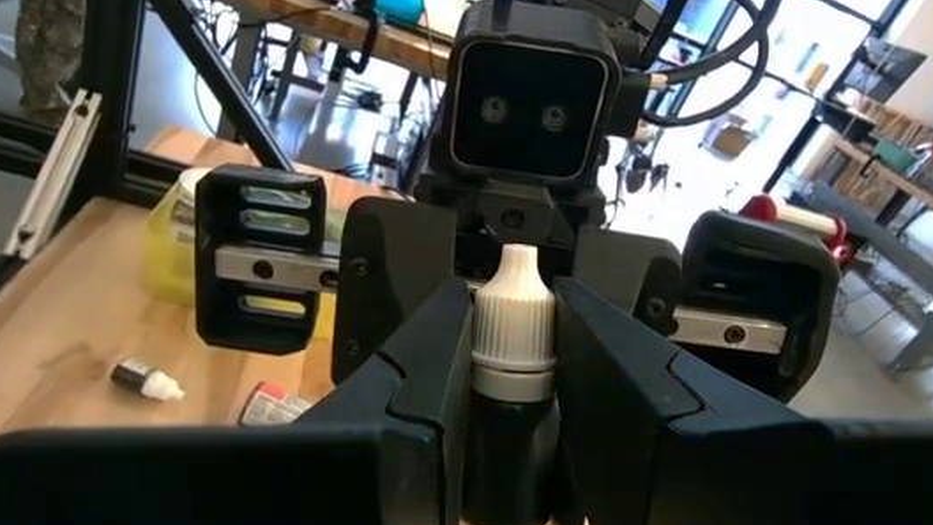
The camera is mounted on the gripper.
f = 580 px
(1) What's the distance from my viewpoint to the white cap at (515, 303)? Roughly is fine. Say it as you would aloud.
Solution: Four inches
